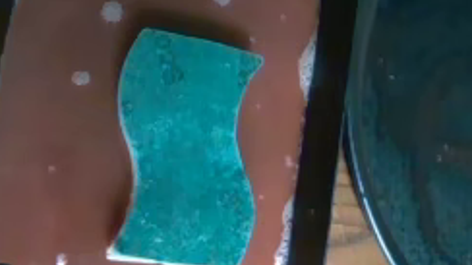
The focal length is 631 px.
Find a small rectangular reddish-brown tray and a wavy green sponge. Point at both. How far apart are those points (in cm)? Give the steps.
Small rectangular reddish-brown tray: at (51, 118), depth ≈ 33.0 cm
Wavy green sponge: at (184, 146), depth ≈ 32.2 cm
Gap across the image ≈ 7.2 cm
Depth gap = 33.0 - 32.2 = 0.8 cm
Total distance = √(gap across the image² + depth gap²) = √(7.2² + 0.8²) = 7.2 cm
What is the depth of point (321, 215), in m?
0.356
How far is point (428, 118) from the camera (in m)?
0.395
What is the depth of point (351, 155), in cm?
37.2
